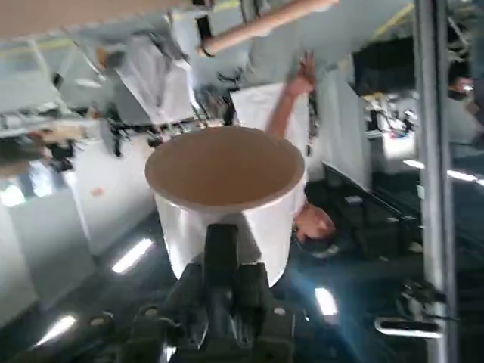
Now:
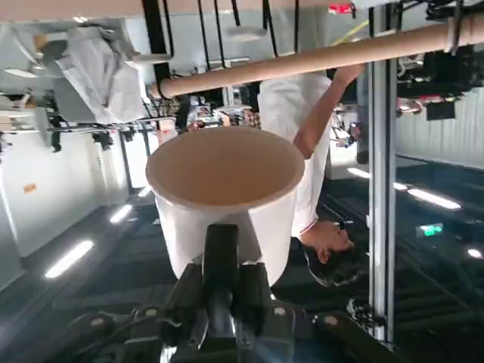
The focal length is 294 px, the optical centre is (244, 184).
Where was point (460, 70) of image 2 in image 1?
out of view
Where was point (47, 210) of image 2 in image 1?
[112, 212]
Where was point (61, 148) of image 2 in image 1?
[122, 155]
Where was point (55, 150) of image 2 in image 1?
[117, 157]
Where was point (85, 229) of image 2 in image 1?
[146, 228]
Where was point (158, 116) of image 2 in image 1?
[206, 118]
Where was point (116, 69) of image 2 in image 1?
[166, 71]
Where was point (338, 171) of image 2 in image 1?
[394, 164]
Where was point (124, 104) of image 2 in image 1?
[175, 103]
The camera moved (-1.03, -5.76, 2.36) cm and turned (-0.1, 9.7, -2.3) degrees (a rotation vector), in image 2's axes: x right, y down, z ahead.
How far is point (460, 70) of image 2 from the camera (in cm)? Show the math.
Same point in image 1: out of view, so can't triangulate
Depth by eye ≈ 404.9 cm
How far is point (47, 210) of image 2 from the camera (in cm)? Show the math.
Same point in image 1: (112, 212)
Lens distortion: small
Corrected for the turn = (112, 212) rotated by (0.1, -9.7, 2.3) degrees = (45, 207)
Parallax in y = 207 - 210 = -3 px, too small to triangulate
Depth by eye ≈ 566.6 cm
